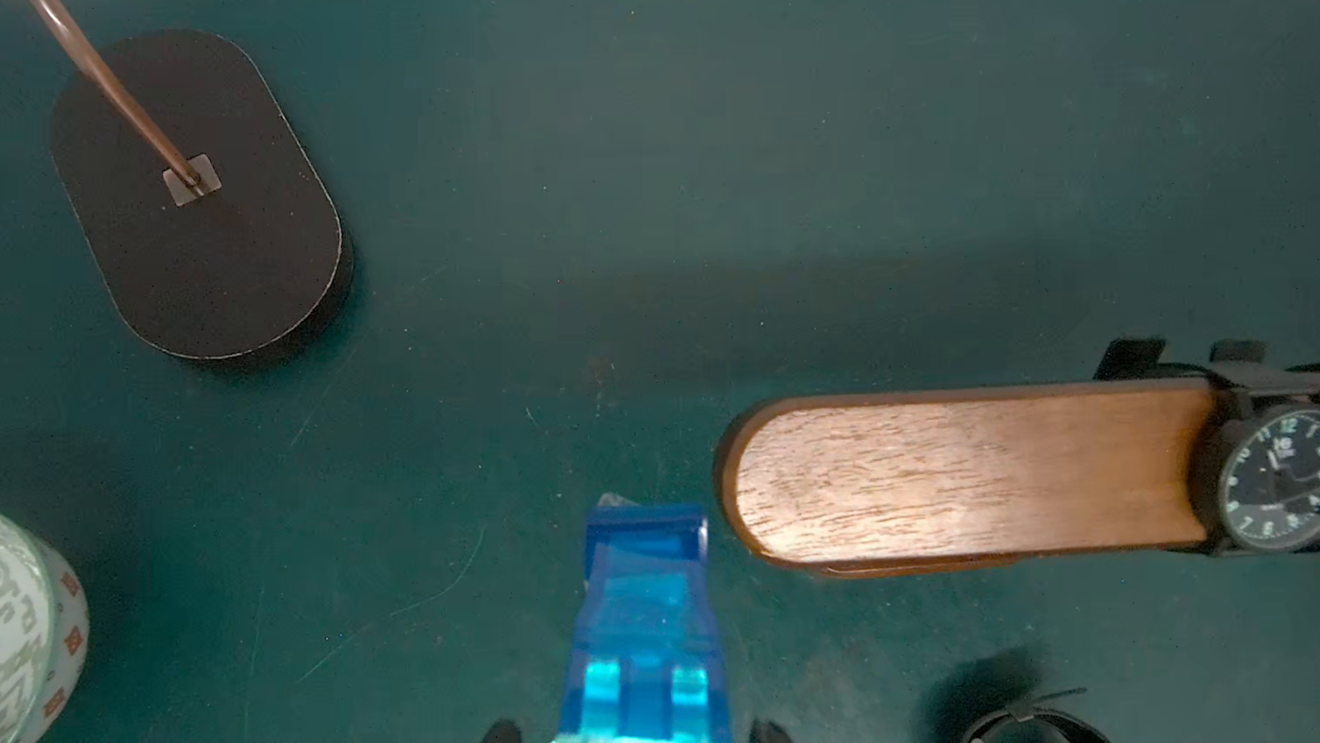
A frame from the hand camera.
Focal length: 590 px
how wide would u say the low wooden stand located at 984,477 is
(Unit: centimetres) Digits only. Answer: 4.7
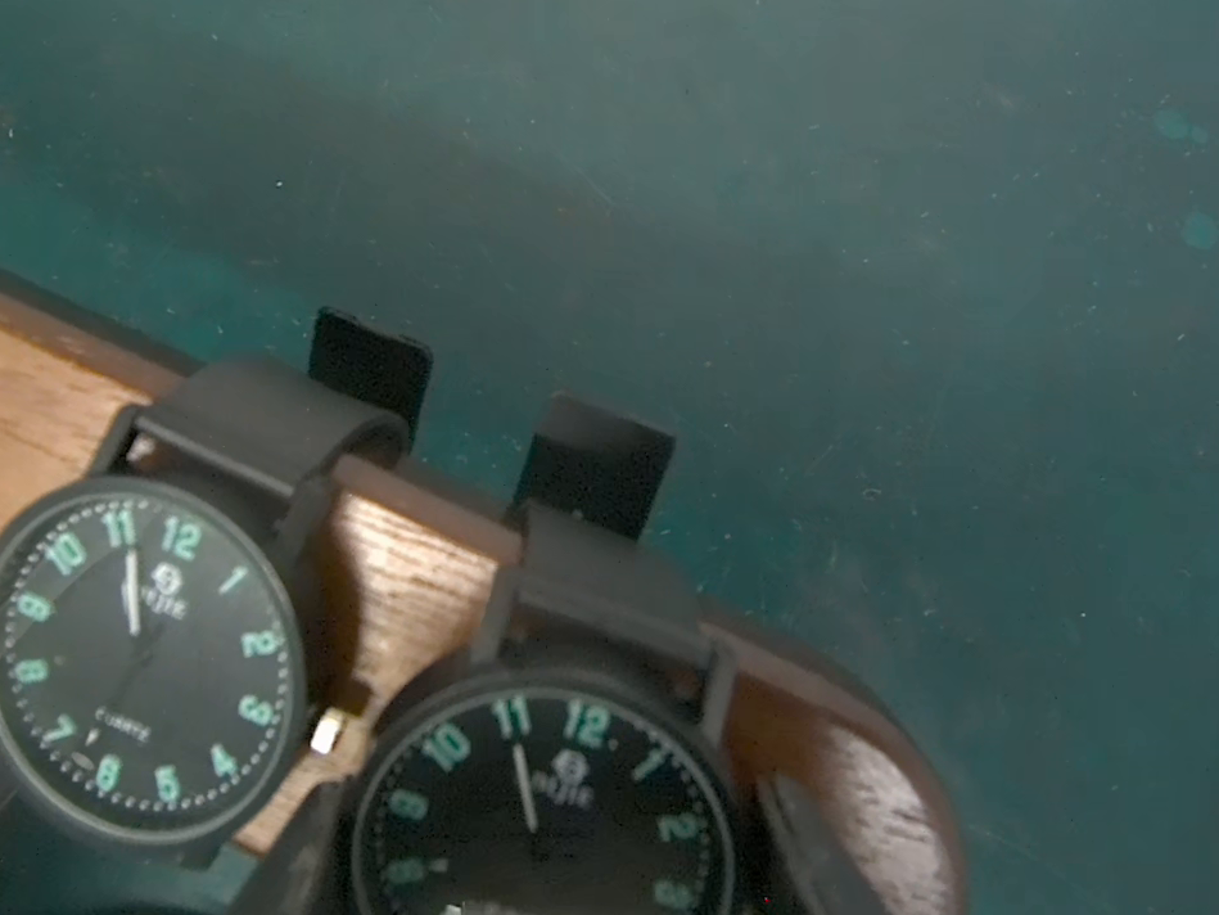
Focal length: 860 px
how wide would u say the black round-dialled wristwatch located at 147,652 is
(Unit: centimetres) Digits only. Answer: 3.8
